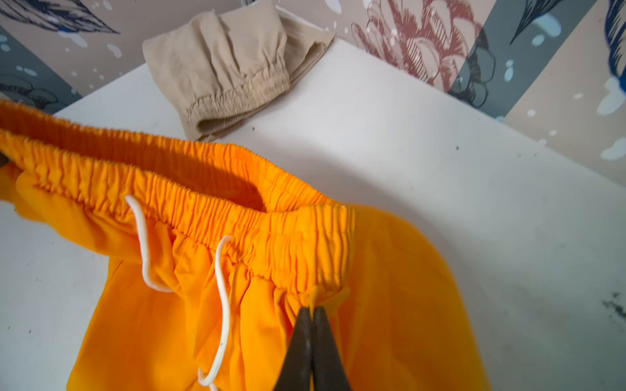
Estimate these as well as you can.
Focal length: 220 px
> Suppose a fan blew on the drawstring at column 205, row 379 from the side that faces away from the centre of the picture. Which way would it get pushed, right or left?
right
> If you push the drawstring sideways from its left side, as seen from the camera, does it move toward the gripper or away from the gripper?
toward the gripper
